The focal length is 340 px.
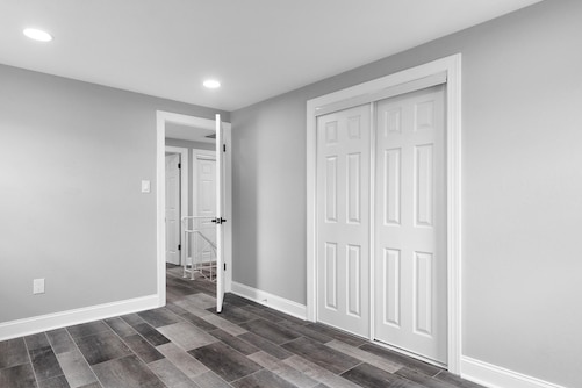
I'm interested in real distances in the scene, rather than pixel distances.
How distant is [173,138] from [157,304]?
327 centimetres

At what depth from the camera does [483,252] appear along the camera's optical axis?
2.29m

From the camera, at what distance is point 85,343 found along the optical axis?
2753 millimetres

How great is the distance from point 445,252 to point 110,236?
10.3 ft

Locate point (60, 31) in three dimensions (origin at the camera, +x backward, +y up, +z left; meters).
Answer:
(-2.37, 1.13, 1.61)

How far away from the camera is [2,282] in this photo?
9.29 ft

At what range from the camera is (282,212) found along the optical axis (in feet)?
12.4

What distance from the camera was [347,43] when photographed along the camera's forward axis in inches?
104

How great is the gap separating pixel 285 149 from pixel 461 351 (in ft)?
8.04

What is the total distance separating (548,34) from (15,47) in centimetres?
366

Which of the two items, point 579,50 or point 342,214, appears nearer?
point 579,50

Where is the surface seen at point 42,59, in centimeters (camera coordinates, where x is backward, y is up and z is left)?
(-283, 112, 209)

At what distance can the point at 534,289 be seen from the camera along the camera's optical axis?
2.08 meters

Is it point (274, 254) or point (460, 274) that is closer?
point (460, 274)

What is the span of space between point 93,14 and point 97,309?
2.69m

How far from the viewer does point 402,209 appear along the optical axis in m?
2.73

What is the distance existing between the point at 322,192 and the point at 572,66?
198 centimetres

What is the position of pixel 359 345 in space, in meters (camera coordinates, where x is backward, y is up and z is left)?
(-2.82, -1.28, -0.57)

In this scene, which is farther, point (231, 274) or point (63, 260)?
point (231, 274)

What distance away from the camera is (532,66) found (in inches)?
84.3

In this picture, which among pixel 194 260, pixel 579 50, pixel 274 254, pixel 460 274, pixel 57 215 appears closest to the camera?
pixel 579 50

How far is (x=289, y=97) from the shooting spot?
12.2 feet

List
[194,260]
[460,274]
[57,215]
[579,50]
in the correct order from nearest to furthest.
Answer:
[579,50], [460,274], [57,215], [194,260]
